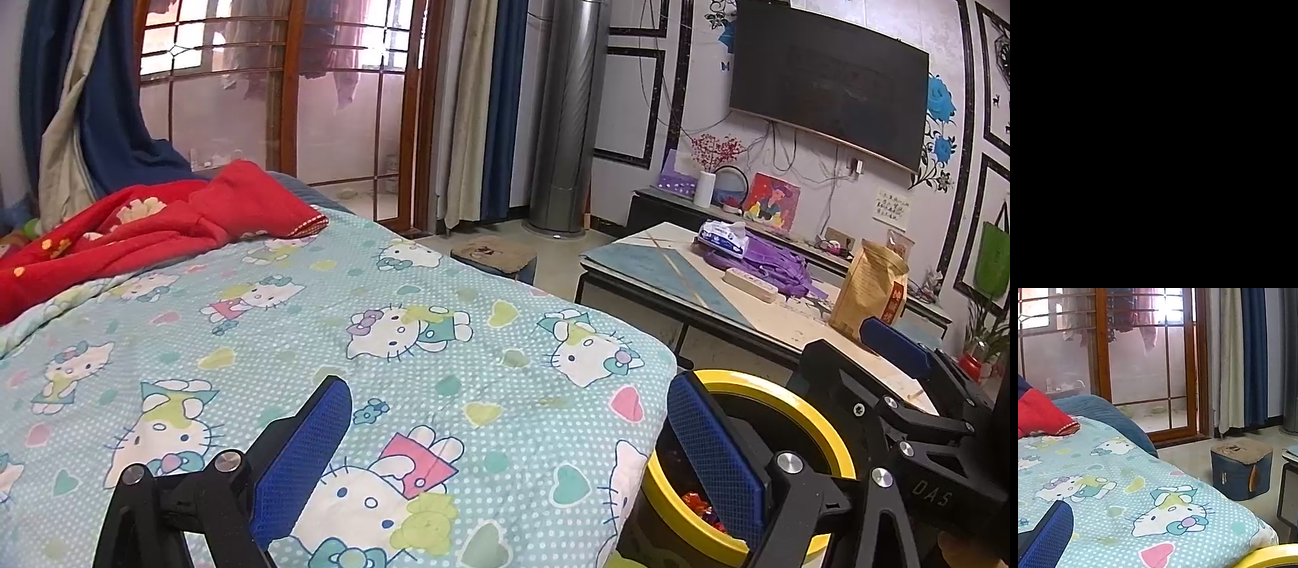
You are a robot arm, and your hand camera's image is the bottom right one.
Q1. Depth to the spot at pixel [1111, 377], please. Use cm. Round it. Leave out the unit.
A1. 208

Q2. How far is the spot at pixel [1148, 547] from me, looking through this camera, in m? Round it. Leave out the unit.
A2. 0.26

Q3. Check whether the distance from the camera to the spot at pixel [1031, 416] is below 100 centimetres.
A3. Yes

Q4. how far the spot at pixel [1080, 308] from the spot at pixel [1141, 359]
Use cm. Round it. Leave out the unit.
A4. 63

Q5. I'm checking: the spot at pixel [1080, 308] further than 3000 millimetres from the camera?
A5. No

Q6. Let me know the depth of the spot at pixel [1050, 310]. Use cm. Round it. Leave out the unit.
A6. 177

